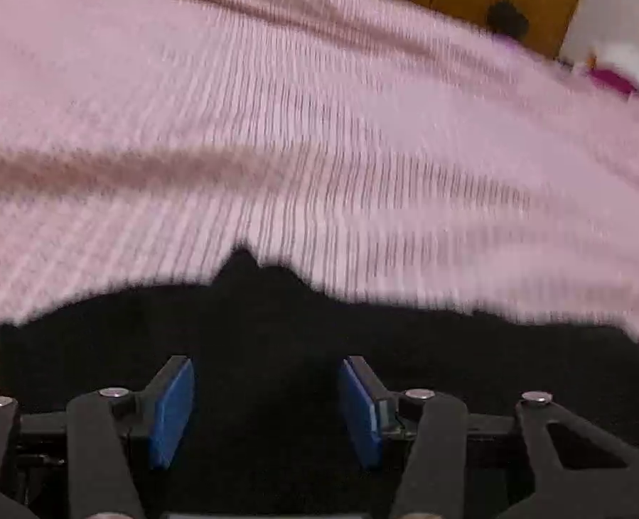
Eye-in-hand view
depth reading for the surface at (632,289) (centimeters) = 37
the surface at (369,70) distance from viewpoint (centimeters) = 64
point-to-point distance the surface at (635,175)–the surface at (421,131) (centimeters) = 42
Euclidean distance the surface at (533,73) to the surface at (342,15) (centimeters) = 44
